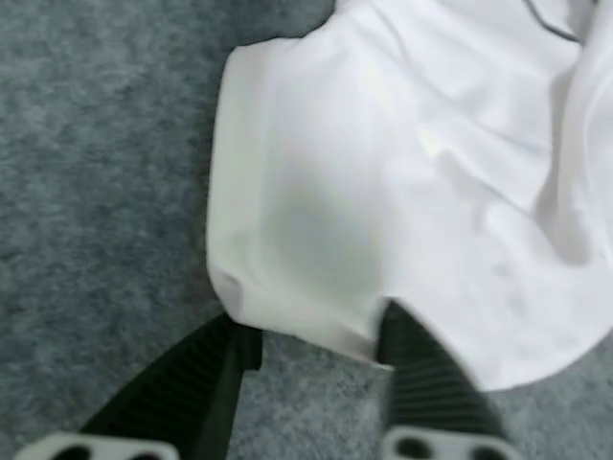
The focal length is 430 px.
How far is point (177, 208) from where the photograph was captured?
0.428 ft

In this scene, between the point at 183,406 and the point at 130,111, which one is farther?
the point at 130,111

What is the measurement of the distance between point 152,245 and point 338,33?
87mm

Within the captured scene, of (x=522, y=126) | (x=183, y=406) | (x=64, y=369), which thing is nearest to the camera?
(x=183, y=406)

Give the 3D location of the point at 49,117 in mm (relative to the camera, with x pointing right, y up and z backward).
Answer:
(-72, 31, -126)

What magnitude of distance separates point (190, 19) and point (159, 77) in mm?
23

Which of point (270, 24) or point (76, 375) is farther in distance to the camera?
point (270, 24)

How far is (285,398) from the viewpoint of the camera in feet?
0.439

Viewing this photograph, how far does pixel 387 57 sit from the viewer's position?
140mm

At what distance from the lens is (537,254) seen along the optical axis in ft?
0.458

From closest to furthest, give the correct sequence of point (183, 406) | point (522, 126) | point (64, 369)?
point (183, 406) → point (64, 369) → point (522, 126)

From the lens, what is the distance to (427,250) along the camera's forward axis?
0.136 meters

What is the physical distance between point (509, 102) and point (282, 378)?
0.392 ft

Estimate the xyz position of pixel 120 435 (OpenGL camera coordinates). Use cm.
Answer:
(-3.2, -3.7, -7.7)

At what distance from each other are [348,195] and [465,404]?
0.219 ft

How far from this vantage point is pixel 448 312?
13.4 cm

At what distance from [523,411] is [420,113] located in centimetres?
10.9

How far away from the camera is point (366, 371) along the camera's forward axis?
141mm

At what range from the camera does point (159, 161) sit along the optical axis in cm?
13.1

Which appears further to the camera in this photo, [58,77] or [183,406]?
[58,77]

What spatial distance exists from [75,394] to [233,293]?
49 mm

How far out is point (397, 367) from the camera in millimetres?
97

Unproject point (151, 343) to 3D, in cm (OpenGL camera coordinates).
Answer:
(-4.2, -3.3, -12.3)
